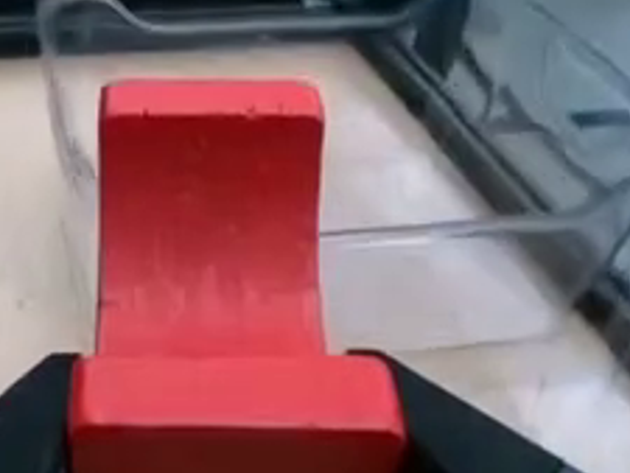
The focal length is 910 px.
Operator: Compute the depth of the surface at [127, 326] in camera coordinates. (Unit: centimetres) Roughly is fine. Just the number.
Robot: 11
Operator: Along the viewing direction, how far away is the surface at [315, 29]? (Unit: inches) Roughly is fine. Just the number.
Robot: 25
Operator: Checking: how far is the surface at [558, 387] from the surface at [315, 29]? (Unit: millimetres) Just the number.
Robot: 309
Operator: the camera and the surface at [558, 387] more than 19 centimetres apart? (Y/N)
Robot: Y
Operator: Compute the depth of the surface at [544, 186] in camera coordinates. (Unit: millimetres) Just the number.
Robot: 508
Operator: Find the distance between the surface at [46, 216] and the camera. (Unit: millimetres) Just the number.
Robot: 447
